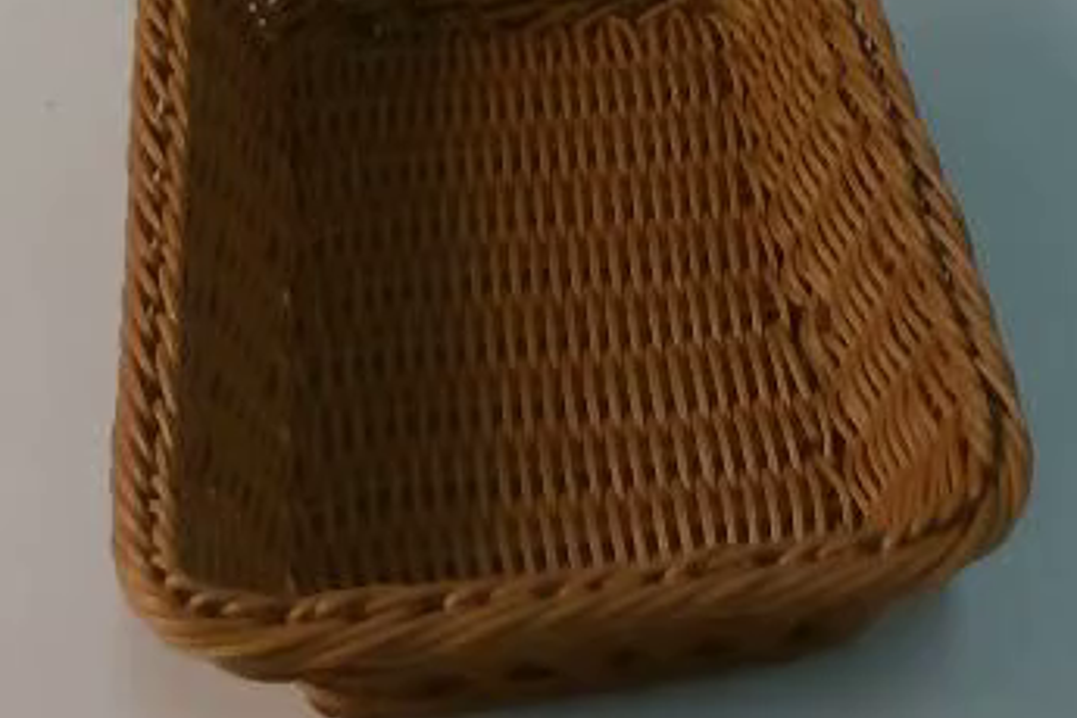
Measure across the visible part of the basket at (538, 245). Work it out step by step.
True size ≈ 19.5 cm
Edges: (123, 289), (967, 228)
Size in the image = √((967 - 123)² + (289 - 228)²) = 846 px
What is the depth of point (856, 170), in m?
0.481
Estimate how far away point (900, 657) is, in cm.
44.7
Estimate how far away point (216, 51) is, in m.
0.519
